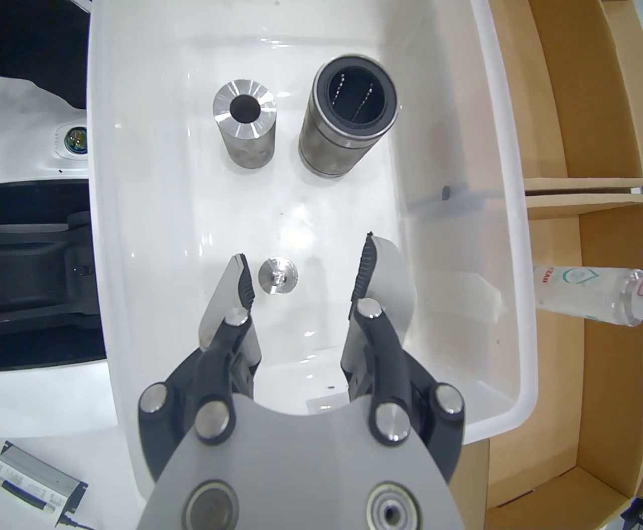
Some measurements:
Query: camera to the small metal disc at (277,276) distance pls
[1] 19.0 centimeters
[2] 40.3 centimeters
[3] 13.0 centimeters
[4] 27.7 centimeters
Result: 1
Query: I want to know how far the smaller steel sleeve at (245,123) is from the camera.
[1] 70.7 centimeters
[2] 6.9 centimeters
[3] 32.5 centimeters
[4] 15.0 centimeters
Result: 4
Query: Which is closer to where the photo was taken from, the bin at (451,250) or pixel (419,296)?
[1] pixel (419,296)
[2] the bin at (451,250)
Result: 2
